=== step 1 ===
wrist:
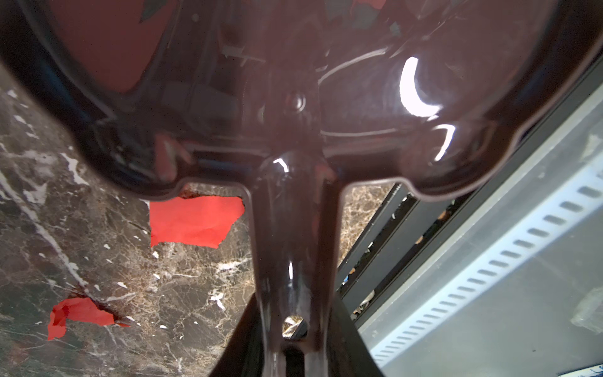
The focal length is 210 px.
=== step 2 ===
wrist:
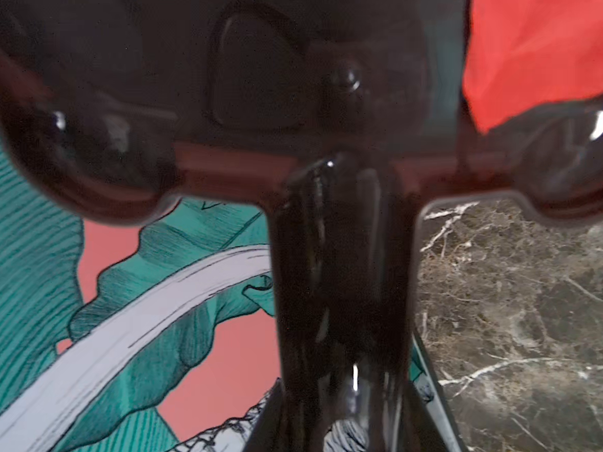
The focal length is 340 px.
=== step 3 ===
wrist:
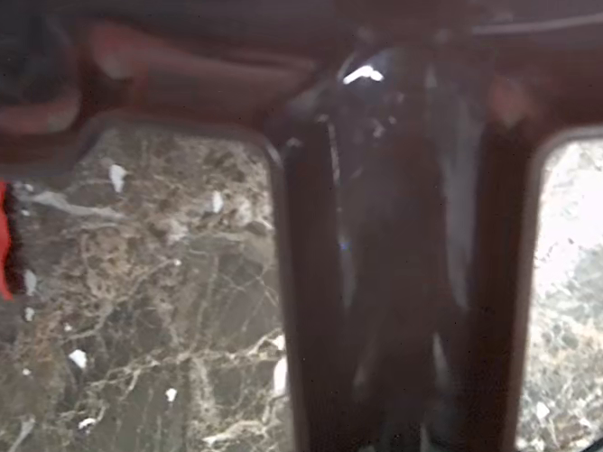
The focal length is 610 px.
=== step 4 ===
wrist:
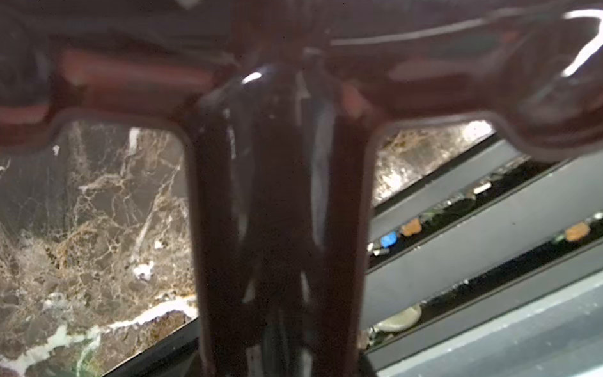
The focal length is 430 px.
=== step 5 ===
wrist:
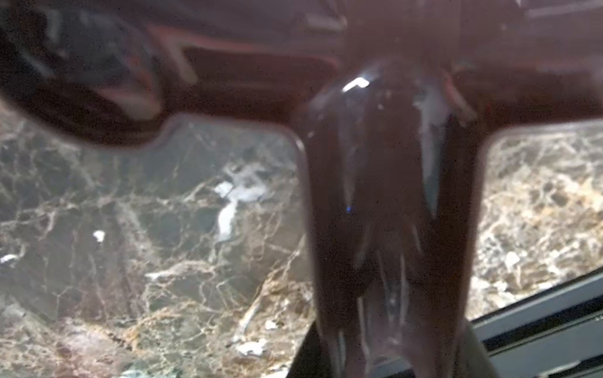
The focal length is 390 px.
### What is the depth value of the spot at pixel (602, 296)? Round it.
12 centimetres

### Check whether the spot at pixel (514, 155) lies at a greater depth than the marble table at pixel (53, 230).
no

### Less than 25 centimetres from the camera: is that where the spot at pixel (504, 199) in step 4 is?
yes

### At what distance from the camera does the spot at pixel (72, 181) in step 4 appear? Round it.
20 centimetres

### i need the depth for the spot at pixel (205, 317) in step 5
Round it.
17 centimetres

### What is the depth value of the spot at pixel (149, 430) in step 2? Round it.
36 centimetres

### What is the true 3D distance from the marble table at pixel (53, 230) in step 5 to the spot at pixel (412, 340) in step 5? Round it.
12 centimetres

